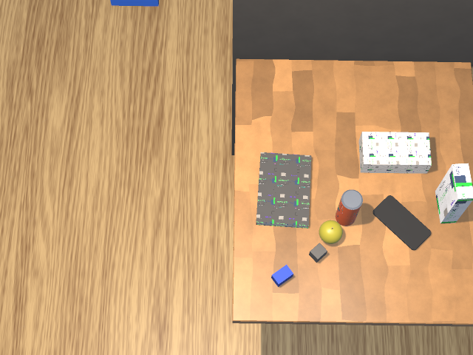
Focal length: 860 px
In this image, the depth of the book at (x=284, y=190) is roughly 2.2 meters.
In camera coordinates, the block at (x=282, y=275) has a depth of 2.1 meters.
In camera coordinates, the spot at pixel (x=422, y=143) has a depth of 2.2 meters.
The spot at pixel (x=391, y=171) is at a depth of 2.3 meters.
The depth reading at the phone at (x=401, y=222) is 2.2 meters.
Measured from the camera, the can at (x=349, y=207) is 2.1 meters away.
